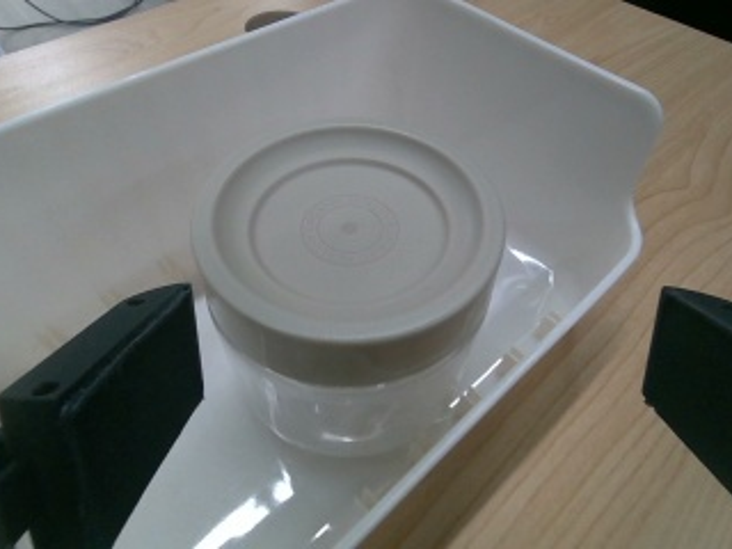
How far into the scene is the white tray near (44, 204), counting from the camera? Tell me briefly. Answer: Close to 0.159 metres.
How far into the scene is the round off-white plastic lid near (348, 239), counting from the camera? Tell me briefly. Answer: Close to 0.126 metres.
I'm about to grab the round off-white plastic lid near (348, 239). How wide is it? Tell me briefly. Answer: Around 0.075 metres across.
